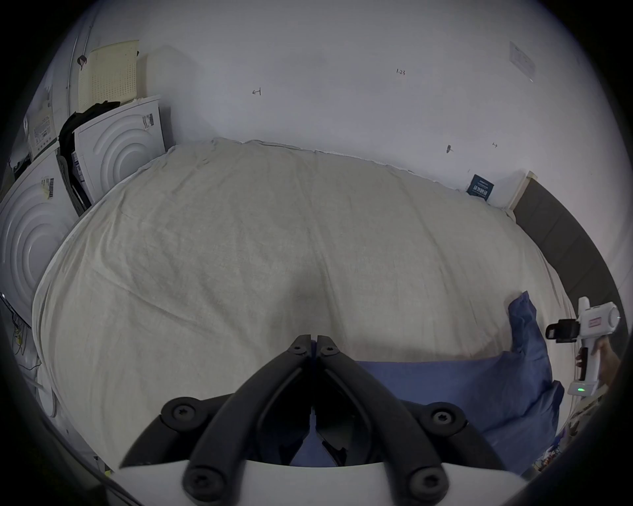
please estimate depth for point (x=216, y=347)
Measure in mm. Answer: 188mm
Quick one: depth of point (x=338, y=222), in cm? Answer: 37.5cm
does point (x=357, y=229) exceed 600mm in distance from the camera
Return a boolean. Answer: false
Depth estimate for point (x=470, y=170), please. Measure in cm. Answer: 72.8cm
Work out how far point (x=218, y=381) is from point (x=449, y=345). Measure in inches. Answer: 12.6in
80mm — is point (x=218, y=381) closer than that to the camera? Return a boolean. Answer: false
